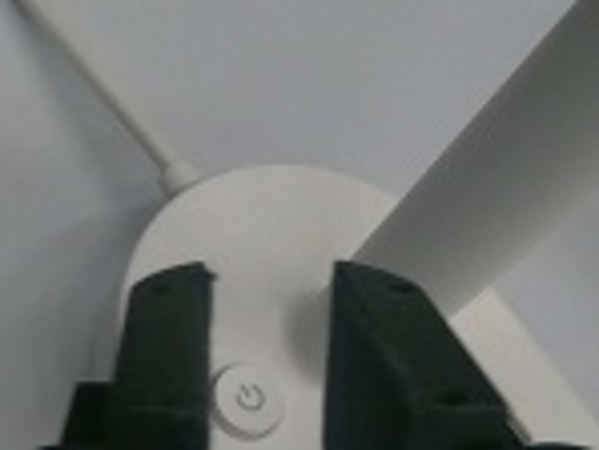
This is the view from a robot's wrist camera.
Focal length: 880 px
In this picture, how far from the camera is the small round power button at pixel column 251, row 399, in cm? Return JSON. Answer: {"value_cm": 17.7}
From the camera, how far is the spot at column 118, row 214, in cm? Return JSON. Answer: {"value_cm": 22.7}
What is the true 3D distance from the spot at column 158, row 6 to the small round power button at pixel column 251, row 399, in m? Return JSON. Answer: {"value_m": 0.146}
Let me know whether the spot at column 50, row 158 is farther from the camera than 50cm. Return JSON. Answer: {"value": false}
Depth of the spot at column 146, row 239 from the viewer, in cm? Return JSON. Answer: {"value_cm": 19.2}
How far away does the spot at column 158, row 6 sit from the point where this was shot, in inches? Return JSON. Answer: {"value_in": 10.8}
